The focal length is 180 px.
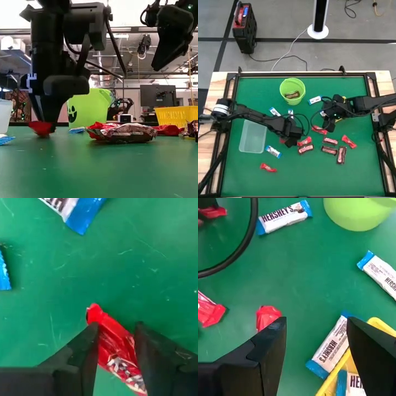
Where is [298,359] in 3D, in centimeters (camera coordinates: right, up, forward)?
(0.2, -8.4, 23.7)

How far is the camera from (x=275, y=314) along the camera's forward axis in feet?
0.793

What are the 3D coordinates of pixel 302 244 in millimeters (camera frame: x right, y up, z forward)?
(9, 82, 278)

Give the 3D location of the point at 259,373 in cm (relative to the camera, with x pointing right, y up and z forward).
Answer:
(-1.2, -2.4, 5.7)

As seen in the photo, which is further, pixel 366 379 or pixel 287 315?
pixel 287 315

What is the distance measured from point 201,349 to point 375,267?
266 millimetres

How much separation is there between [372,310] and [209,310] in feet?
0.735

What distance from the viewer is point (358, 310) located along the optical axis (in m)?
0.255

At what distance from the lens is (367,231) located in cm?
28.7

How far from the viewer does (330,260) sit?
0.893ft

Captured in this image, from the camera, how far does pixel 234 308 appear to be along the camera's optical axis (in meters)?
0.252

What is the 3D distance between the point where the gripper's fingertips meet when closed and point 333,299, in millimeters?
155

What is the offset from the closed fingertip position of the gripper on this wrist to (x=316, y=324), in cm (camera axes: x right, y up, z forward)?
(1.2, -2.0, 14.0)

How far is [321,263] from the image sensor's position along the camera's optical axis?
0.888 ft

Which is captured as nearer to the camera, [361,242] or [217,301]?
[217,301]

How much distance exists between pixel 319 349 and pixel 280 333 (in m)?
0.162

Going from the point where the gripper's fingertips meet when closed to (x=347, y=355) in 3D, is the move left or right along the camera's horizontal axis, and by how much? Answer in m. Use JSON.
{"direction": "right", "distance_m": 0.048}

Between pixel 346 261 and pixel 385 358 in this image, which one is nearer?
pixel 385 358

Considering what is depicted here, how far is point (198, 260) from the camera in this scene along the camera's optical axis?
0.876 feet

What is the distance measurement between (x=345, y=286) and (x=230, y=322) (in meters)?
0.171

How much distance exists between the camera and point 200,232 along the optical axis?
278mm

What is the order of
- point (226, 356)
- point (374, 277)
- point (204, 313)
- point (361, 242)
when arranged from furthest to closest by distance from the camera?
point (361, 242)
point (374, 277)
point (204, 313)
point (226, 356)

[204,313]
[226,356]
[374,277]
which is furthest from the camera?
[374,277]

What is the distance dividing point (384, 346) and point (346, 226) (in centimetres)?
25.3

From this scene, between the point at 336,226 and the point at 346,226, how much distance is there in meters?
0.016

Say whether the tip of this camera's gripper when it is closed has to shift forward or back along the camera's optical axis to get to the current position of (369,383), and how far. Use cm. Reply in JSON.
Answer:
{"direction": "back", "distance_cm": 2.9}

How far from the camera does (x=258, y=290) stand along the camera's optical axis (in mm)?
259
